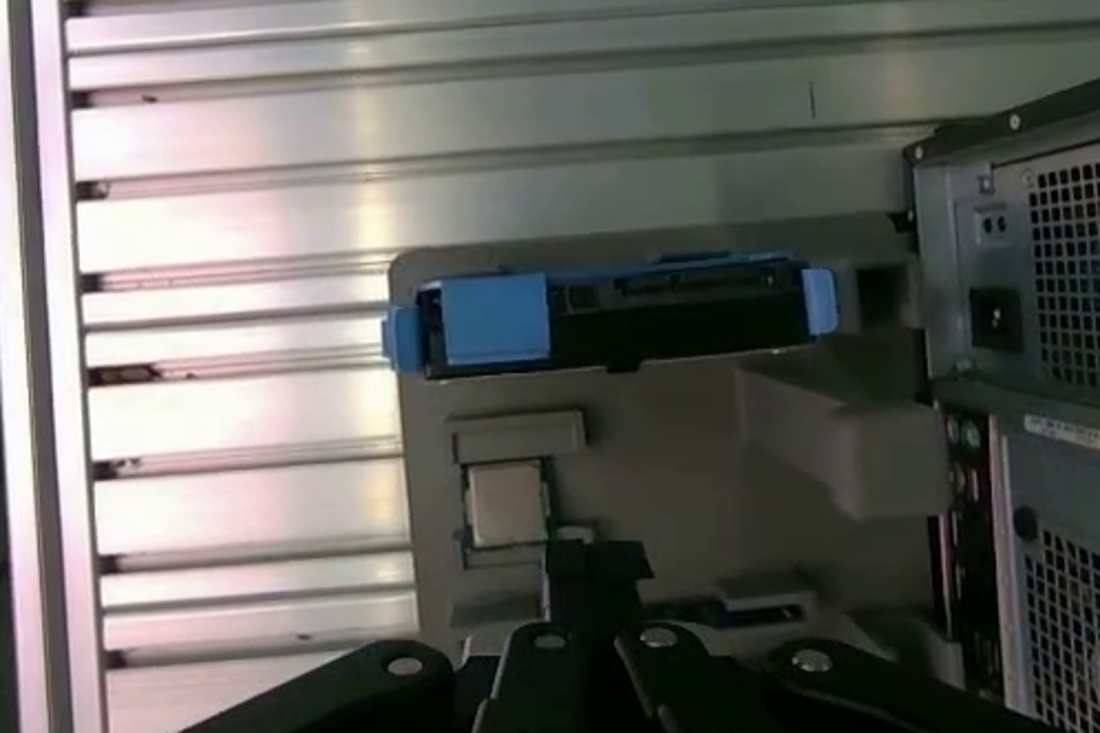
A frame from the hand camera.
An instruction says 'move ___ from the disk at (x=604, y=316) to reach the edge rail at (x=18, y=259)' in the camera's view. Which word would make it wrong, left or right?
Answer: right
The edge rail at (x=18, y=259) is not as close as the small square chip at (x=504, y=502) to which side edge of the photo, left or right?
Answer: right
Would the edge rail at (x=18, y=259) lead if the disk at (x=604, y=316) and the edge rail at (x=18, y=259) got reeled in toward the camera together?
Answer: no
